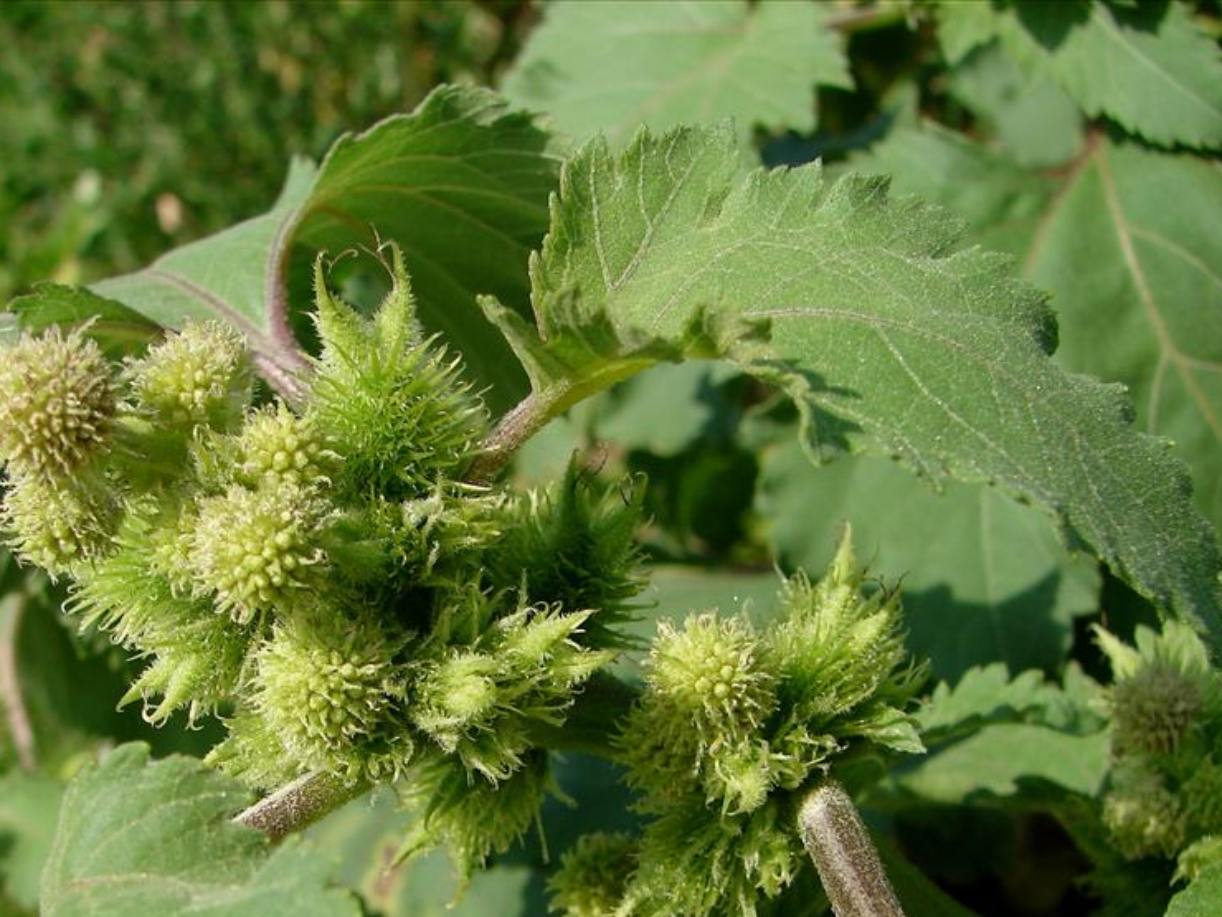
**Question:** What's the minimum gripper opening that fits around the young bud near (x=388, y=397)? (Unit: cm)
**Answer:** 1.2

**Question:** Please report the distance between the lens and the cluster of spiny burs near (x=316, y=557). (Unit: cm)
**Answer:** 18.2

**Question:** Where along the depth axis is the young bud near (x=388, y=397), counting from the camera? (Unit: cm)
**Answer:** 18.9

